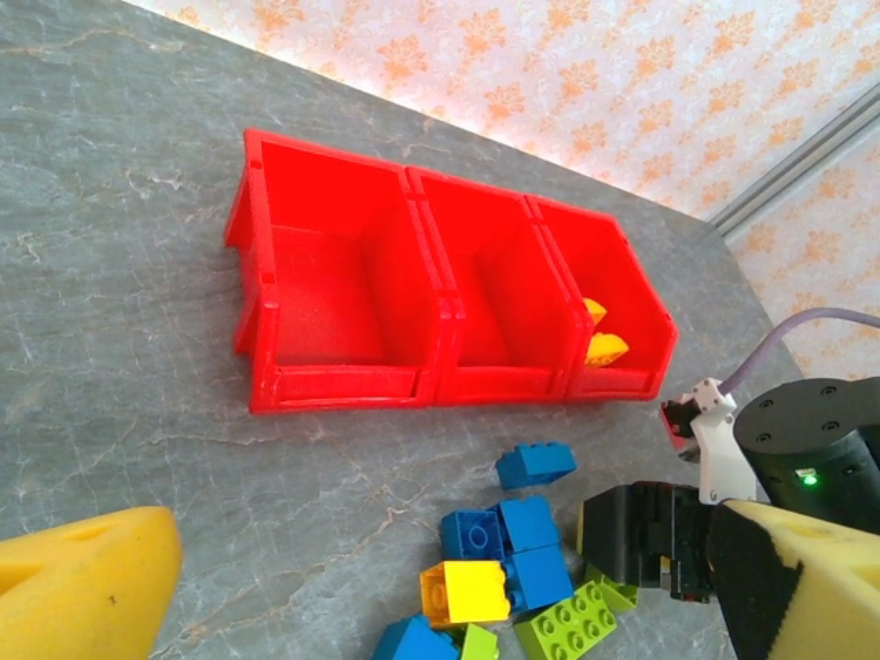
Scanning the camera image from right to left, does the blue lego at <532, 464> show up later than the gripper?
no
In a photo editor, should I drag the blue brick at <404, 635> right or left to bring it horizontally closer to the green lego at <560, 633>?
right
